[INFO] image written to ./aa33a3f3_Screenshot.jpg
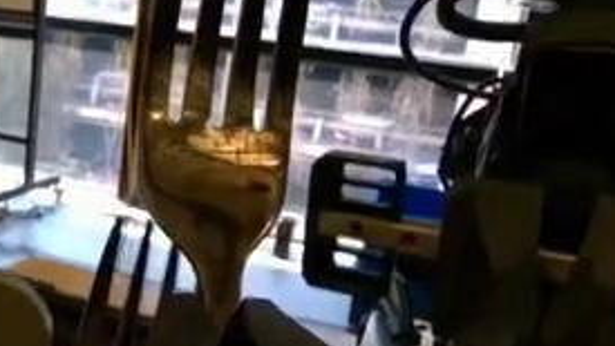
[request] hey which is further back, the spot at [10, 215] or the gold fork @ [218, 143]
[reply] The spot at [10, 215] is deeper.
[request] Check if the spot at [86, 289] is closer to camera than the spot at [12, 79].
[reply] Yes
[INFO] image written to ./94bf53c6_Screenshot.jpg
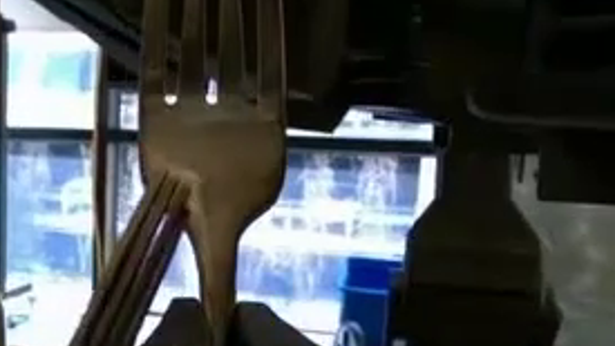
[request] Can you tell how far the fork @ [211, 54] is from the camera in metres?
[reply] The fork @ [211, 54] sits about 0.12 metres away.
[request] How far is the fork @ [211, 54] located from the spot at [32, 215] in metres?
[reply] ~3.25 metres
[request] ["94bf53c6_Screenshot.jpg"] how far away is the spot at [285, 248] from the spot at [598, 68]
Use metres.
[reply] Looks like 3.00 metres.
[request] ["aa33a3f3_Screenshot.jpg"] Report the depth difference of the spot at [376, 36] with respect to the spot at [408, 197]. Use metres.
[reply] The spot at [376, 36] is 2.74 metres farther back.
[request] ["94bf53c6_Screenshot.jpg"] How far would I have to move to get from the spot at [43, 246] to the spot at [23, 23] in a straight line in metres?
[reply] They're about 1.01 metres apart.
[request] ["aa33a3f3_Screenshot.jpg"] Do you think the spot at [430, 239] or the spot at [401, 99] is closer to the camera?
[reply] The closer one is the spot at [430, 239].
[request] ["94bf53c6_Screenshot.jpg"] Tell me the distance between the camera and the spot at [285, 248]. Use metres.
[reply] That's 3.10 metres.
